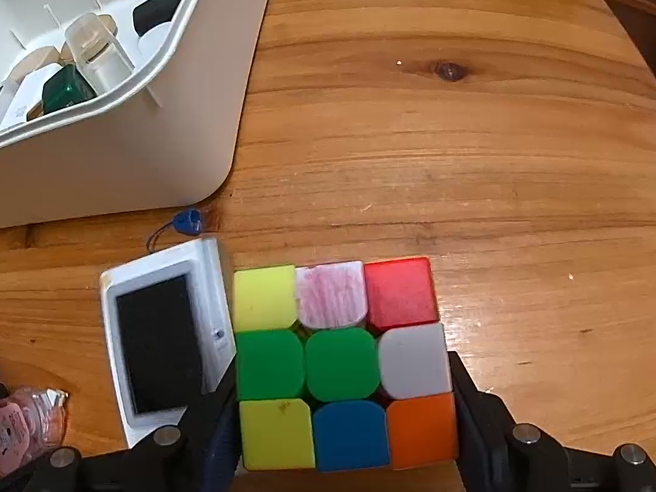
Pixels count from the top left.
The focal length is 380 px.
1. From the camera's view, which side of the small blue tag at (188, 221) faces away from the puzzle cube at (343, 360), right or left, so a sideways reach there won't hit the puzzle cube at (343, 360)?
[A] left [B] right
A
2. Would turning the camera right swing it toward or away from the small blue tag at (188, 221)?
[A] toward [B] away from
B
